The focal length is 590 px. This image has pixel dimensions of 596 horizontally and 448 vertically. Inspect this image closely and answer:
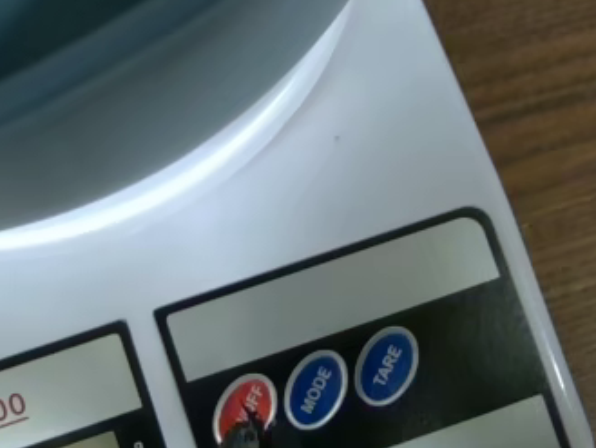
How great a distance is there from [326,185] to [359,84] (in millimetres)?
23

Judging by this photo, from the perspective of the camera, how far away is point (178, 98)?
0.203 feet

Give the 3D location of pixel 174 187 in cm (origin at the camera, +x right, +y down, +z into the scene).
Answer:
(-2.4, -0.7, 11.4)

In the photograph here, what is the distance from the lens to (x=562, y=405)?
4.60 inches

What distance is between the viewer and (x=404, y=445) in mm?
114

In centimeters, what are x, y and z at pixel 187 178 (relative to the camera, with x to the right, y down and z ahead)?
(-2.2, -0.9, 11.4)

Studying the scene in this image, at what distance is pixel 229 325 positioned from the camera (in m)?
0.116

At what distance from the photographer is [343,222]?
0.120 meters

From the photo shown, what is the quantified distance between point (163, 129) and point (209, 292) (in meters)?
0.052

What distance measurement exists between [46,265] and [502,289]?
92 mm

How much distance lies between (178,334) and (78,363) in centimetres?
2.0

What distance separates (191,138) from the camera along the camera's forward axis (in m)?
0.090

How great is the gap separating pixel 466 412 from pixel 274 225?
0.173 ft

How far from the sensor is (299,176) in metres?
0.121

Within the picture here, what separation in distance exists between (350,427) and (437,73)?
7.6cm

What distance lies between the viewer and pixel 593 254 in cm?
14.1

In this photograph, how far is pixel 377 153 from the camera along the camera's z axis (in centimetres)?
12.3

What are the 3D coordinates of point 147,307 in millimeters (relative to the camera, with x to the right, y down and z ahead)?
(-30, 17, 115)
